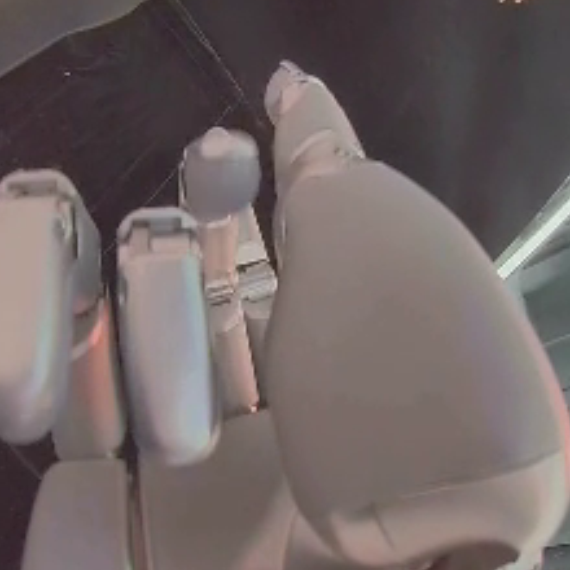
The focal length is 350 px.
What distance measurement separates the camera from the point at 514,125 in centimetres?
85.1

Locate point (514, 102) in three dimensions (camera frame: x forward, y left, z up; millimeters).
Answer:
(802, -664, 400)

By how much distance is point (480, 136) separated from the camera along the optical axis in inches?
35.69

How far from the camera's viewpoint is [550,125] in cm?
81.1

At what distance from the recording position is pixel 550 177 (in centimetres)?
92.7

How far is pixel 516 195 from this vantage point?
1.013 meters

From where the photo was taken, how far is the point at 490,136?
0.897m

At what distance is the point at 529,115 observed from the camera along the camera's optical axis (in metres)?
0.814

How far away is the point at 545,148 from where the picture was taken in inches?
34.16

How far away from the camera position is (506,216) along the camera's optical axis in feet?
3.544
